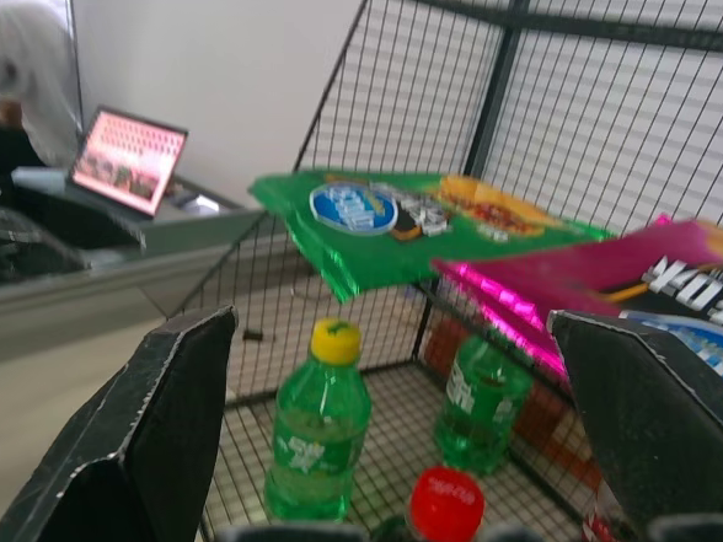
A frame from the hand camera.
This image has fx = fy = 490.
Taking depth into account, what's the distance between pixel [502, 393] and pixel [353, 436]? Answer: 133mm
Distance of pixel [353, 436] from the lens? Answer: 311mm
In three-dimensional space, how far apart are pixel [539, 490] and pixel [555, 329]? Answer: 364mm
